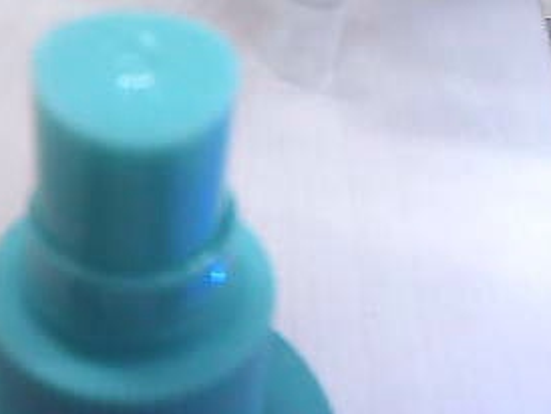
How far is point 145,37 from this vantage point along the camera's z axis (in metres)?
0.07

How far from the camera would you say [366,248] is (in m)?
0.21

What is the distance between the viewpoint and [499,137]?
25.5cm

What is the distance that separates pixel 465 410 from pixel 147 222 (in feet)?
0.43

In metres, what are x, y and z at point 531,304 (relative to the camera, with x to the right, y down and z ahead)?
(0.056, 0.021, 0.209)

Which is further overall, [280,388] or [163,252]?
[280,388]

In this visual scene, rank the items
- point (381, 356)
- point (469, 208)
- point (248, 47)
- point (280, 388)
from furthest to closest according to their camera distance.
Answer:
point (248, 47)
point (469, 208)
point (381, 356)
point (280, 388)

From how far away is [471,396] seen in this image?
7.37 inches

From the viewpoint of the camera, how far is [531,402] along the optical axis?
189 mm

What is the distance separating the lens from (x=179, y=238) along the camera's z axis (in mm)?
69

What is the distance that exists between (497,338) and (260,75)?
0.10 metres

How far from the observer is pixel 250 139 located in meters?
0.24

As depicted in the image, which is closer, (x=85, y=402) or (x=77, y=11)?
(x=85, y=402)

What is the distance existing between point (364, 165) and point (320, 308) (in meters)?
0.05

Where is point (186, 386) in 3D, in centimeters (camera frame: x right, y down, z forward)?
(-0.7, 1.4, 7.3)

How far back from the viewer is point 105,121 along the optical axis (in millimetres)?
63

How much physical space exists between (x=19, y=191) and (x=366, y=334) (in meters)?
0.09

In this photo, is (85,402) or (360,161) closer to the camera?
(85,402)

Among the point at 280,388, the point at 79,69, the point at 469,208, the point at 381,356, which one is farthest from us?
the point at 469,208

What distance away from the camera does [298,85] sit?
260 millimetres

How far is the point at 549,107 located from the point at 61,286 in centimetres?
22.3

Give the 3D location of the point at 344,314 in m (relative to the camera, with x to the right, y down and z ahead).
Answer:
(0.015, 0.023, 0.198)
